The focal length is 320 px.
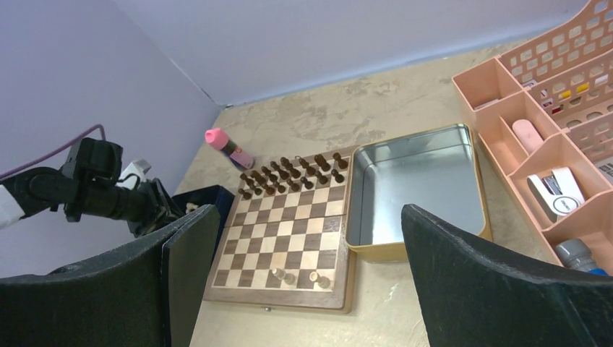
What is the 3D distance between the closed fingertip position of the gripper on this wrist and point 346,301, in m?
0.323

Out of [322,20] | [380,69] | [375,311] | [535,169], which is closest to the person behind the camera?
[535,169]

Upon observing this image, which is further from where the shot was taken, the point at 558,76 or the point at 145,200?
the point at 145,200

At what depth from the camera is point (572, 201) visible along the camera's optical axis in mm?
325

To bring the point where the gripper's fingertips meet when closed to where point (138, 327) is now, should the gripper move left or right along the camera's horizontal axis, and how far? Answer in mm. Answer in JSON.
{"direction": "left", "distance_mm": 44}

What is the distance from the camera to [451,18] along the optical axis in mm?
592

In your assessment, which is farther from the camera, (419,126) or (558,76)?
(419,126)

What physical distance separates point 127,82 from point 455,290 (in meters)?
0.939

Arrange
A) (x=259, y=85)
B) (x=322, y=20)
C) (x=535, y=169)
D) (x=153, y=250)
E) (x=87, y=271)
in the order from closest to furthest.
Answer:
(x=87, y=271), (x=153, y=250), (x=535, y=169), (x=322, y=20), (x=259, y=85)

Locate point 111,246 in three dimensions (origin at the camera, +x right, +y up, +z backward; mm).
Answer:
(-499, -167, -774)

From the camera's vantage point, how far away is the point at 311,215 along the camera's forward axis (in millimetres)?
538

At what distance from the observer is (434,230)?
0.362ft

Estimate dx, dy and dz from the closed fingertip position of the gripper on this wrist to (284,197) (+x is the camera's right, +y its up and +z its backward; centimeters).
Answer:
(-5.1, -2.1, -44.7)

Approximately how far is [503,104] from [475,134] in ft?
0.211

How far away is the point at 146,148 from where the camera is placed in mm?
850

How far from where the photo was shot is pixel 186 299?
4.40 inches

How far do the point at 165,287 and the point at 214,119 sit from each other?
1.010 metres

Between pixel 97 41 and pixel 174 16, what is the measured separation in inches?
7.66

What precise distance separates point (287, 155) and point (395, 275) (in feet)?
1.224

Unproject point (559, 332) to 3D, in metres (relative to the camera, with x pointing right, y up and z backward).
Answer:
(0.046, -0.029, -0.058)

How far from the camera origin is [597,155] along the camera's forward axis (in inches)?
14.39

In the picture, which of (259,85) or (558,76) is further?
(259,85)

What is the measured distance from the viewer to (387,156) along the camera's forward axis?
537 mm

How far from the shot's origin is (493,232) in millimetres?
398

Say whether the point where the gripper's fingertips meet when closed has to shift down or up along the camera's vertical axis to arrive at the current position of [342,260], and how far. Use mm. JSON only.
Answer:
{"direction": "down", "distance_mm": 104}

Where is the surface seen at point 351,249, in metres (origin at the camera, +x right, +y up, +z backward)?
(0.054, -0.097, -0.435)

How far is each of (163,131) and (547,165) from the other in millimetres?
887
